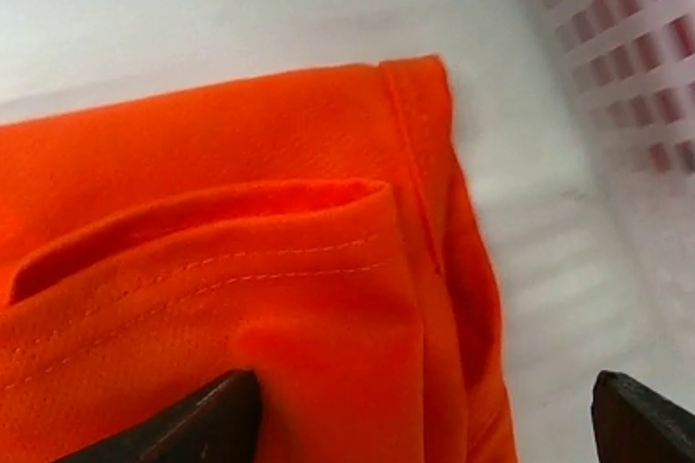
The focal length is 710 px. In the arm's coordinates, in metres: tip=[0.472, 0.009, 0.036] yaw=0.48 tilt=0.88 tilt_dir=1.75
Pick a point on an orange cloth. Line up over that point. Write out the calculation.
Orange cloth: at (65, 272)
Where the gripper would land: (422, 387)
Error right in the image ≈ -0.069 m
Error up in the image ≈ 0.025 m
Image right, in the arm's axes = (cos(yaw), sin(yaw)) = (cos(0.48), sin(0.48)) = (0.887, 0.462)
Image up, in the arm's axes = (-sin(yaw), cos(yaw)) = (-0.462, 0.887)
Move = error right × image right + error up × image up = -0.069 × (0.887, 0.462) + 0.025 × (-0.462, 0.887) = (-0.073, -0.010) m
Goal = tip + move = (0.472, 0.009) + (-0.073, -0.010) = (0.399, -0.001) m
Distance to move = √((-0.073)² + (-0.010)²) = 0.074 m
Lined up already (within 0.02 m)? 0.074 ≥ 0.02, so no
